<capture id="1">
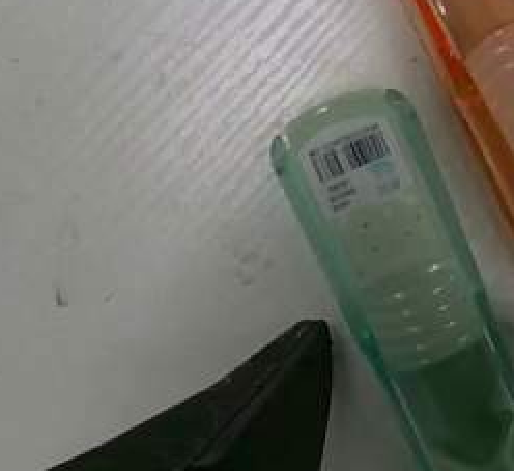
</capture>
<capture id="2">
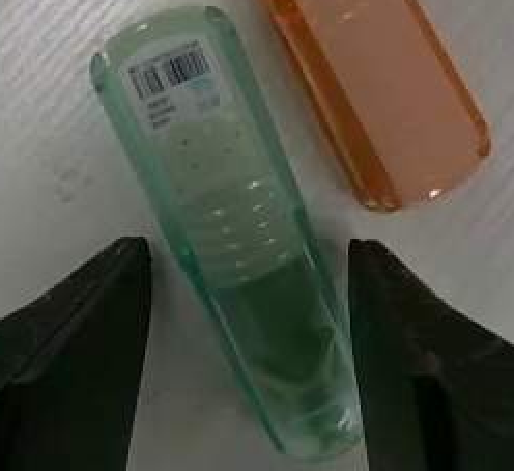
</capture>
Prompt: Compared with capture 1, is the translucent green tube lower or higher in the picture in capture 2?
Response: Higher.

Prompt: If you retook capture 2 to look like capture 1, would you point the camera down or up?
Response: Up.

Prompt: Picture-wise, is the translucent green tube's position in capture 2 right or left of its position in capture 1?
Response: Left.

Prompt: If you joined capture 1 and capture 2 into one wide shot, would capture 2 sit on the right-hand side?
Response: Yes.

